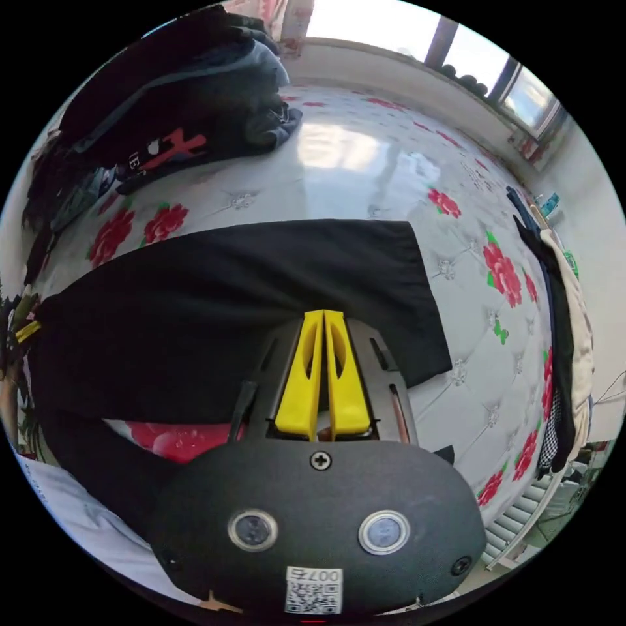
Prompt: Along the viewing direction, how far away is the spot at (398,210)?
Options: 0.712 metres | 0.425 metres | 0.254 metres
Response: 0.254 metres

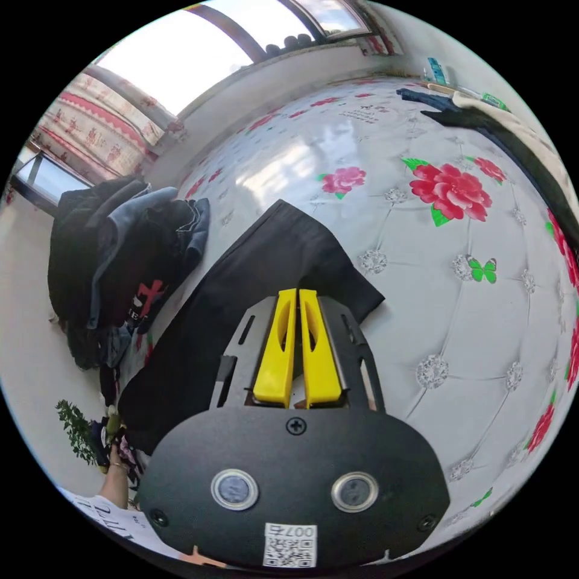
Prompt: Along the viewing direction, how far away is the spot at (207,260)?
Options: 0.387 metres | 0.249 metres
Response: 0.387 metres

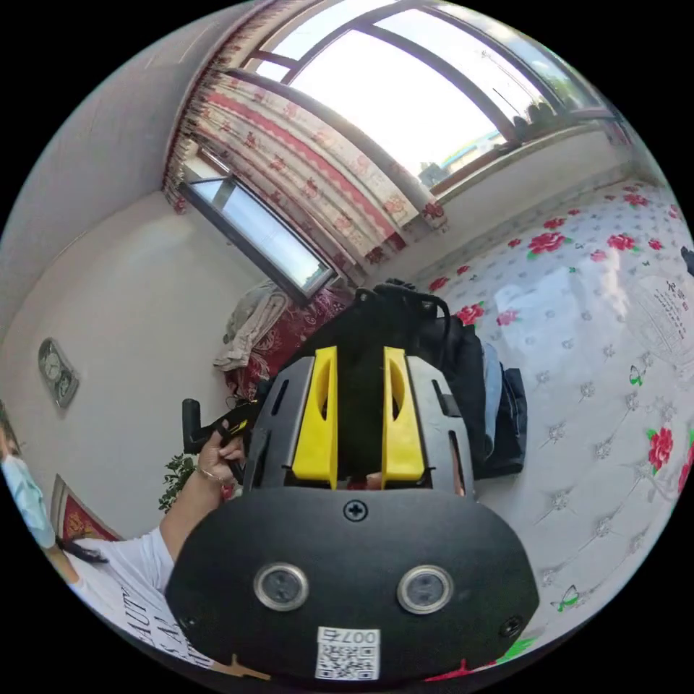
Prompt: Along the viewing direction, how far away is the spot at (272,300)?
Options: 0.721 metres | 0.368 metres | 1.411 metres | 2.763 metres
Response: 1.411 metres

